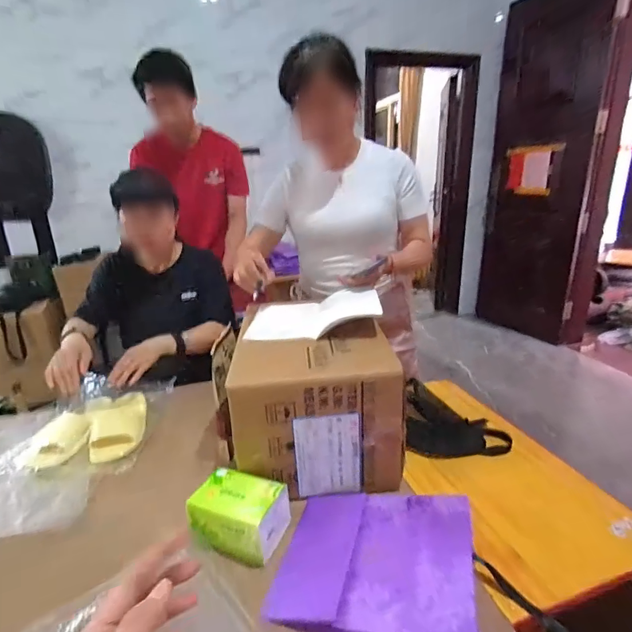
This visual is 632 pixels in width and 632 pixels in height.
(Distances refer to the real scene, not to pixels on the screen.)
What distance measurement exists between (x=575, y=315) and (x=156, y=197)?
7.452ft

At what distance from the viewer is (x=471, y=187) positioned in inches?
102.09

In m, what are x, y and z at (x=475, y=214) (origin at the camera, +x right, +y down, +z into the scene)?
(1.029, -0.656, 2.622)

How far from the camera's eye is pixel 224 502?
0.600 metres

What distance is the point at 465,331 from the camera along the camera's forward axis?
8.323ft

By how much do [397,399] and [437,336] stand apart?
211.2cm

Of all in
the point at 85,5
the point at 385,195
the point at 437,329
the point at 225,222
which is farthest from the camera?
the point at 437,329

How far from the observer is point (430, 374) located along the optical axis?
2.198m

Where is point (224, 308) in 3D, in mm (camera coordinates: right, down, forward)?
(-273, -21, 1217)

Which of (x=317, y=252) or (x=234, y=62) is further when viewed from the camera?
(x=234, y=62)

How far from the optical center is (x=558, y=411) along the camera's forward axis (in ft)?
6.756

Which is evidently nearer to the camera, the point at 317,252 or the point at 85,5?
the point at 317,252

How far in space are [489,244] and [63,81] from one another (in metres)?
2.518

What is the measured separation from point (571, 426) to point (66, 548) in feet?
7.074

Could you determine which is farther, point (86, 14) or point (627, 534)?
point (86, 14)

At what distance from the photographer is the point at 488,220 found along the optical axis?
2.565 meters

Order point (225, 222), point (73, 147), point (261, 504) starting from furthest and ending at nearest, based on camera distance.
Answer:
1. point (73, 147)
2. point (225, 222)
3. point (261, 504)

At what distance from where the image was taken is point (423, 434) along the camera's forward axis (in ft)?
2.956

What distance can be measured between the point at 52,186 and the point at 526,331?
2.857 m

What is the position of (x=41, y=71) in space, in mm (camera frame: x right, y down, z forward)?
(-1307, -1162, 1935)

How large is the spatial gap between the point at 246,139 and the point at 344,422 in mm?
2123

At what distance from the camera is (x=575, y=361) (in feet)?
7.018

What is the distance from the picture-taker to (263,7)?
1.948 m
